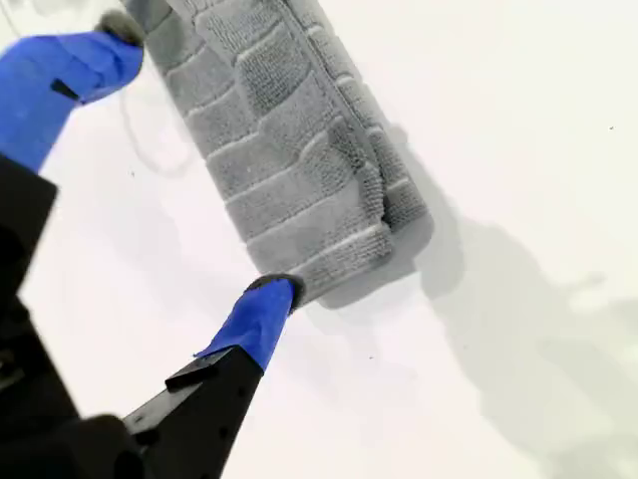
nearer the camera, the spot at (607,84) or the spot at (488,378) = spot at (607,84)
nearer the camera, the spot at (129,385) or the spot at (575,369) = spot at (575,369)
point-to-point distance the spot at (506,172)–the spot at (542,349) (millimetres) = 66
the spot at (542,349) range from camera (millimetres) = 166
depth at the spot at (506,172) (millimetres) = 167
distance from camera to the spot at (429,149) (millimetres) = 178
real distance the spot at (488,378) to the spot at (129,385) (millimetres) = 214
